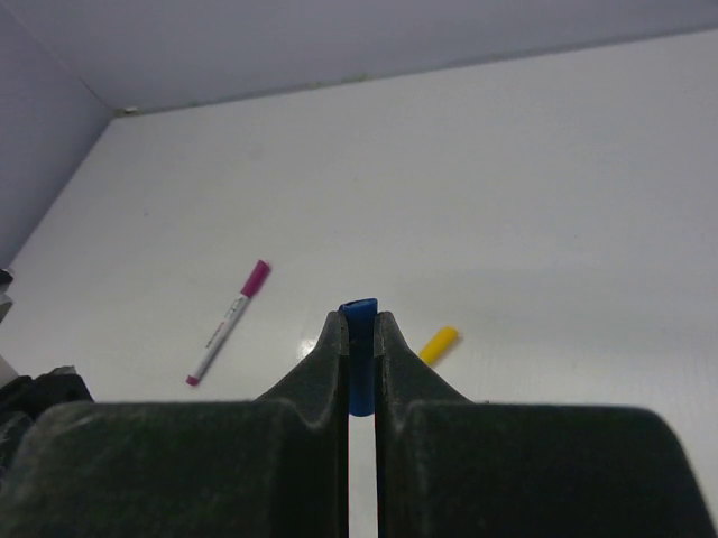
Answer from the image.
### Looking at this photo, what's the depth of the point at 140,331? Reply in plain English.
It's 0.484 m away.

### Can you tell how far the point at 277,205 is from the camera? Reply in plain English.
Its depth is about 0.514 m.

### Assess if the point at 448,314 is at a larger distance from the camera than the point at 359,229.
nope

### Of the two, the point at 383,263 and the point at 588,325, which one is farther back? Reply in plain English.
The point at 383,263 is the more distant one.

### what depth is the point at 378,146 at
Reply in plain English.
It's about 0.510 m away.

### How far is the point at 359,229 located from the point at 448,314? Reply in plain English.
It's about 0.138 m.

